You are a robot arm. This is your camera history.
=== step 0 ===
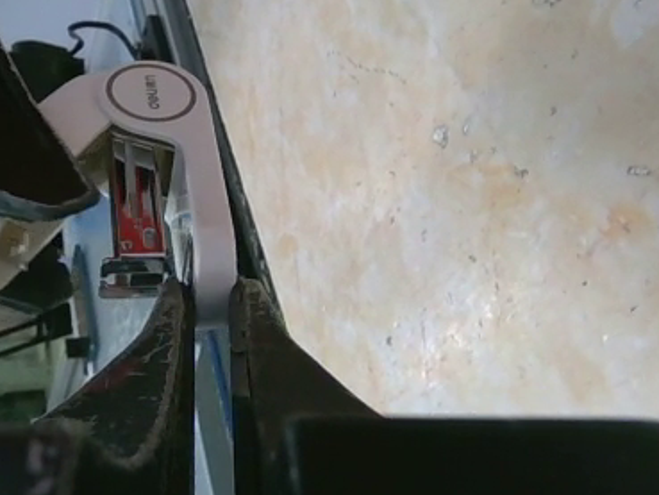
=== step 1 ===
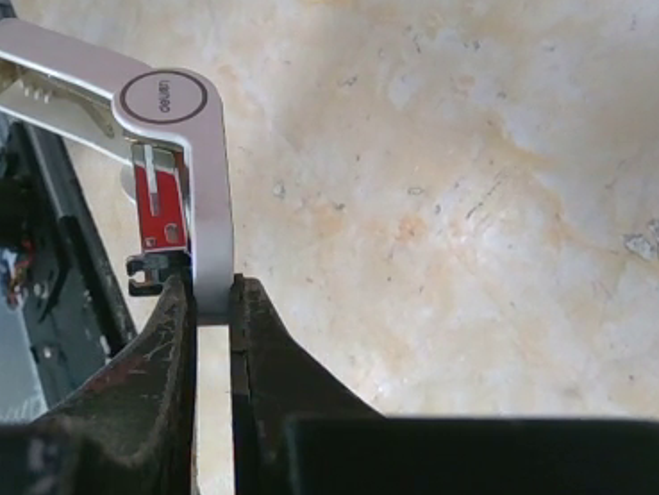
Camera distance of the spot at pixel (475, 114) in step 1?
Roughly 25.2 centimeters.
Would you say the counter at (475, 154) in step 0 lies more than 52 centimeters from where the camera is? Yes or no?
No.
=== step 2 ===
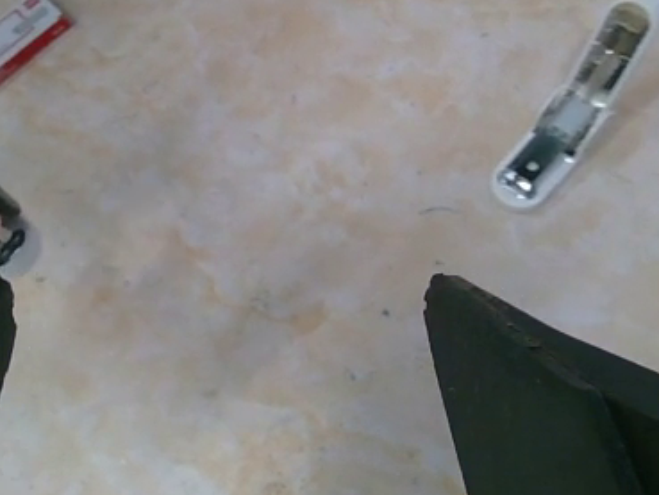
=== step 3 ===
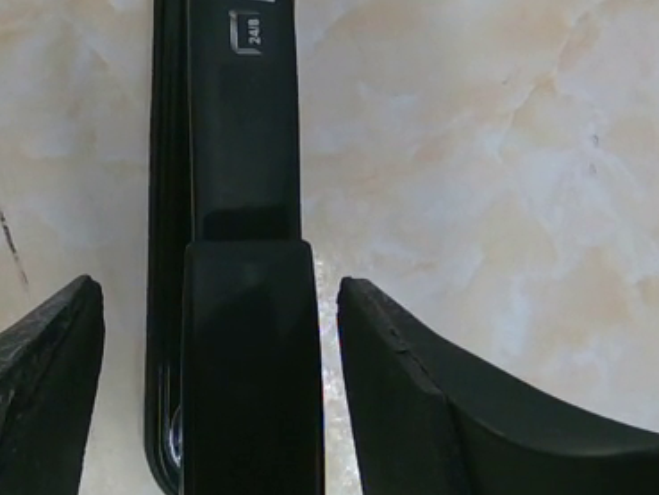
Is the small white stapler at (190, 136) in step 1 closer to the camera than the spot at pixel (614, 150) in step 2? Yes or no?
Yes.
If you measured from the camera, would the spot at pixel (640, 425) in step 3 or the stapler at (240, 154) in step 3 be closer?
The stapler at (240, 154) in step 3.
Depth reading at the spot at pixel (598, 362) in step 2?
Roughly 10.3 centimeters.
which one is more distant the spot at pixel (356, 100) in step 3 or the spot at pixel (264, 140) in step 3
The spot at pixel (356, 100) in step 3.
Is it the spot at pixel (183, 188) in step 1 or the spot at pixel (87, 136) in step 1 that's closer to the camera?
The spot at pixel (183, 188) in step 1.
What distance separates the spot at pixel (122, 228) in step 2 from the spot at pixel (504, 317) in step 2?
Roughly 29.7 centimeters.
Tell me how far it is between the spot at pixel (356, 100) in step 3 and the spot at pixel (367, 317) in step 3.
Roughly 9.0 centimeters.
